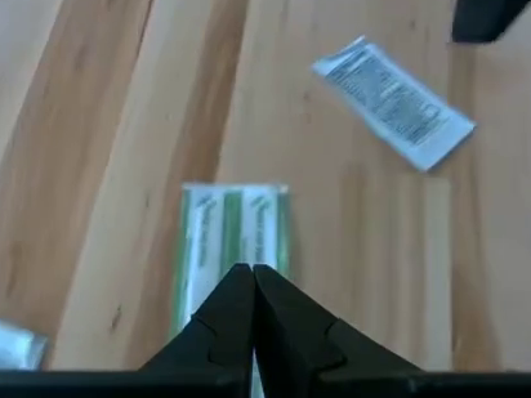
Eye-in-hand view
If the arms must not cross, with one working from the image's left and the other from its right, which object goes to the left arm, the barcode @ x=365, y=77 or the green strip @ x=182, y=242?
The green strip
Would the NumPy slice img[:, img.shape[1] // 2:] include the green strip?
No
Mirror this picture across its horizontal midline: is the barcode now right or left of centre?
Right
